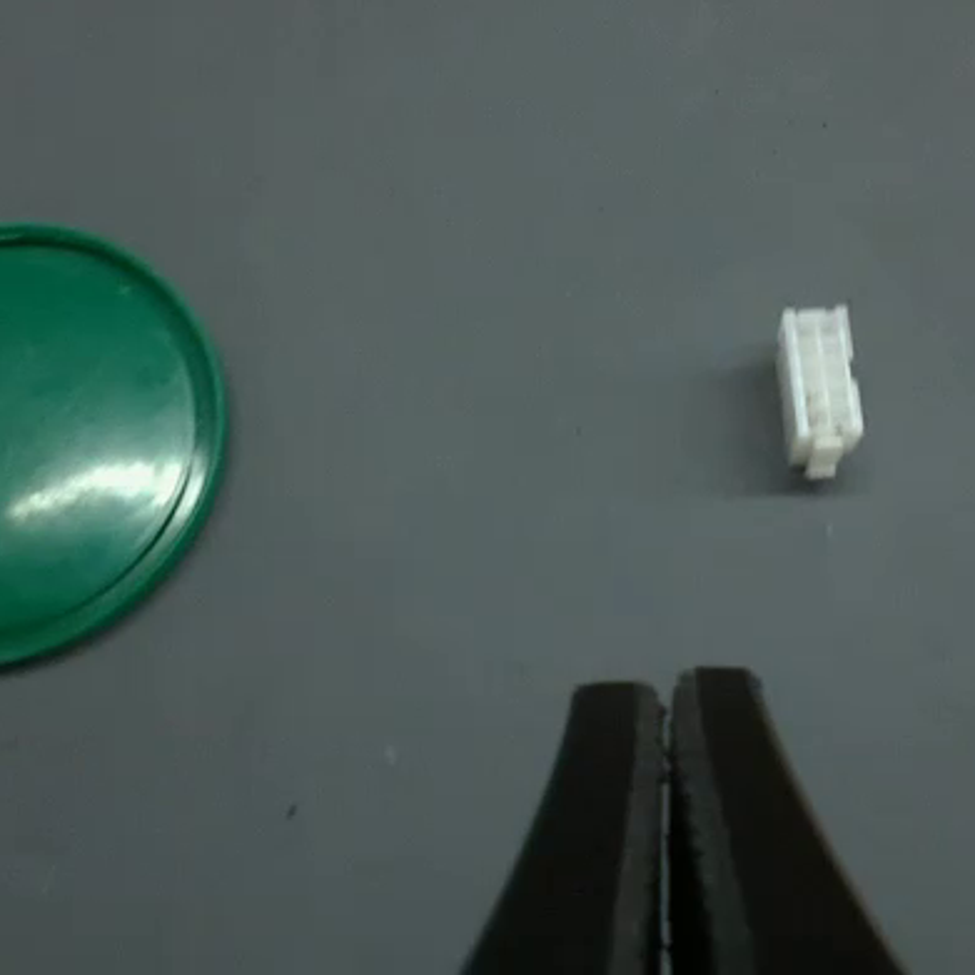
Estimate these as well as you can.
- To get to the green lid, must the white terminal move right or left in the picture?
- left
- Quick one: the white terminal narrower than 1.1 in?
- yep
